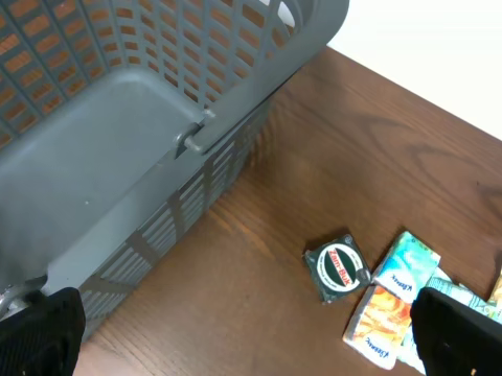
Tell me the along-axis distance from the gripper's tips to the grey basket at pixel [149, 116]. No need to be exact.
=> approx. 379 millimetres
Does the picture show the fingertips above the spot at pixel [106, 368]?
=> yes
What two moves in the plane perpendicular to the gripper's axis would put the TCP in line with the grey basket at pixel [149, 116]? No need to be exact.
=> left by 129 millimetres; down by 41 millimetres
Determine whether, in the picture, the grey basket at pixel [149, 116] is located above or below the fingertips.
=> above
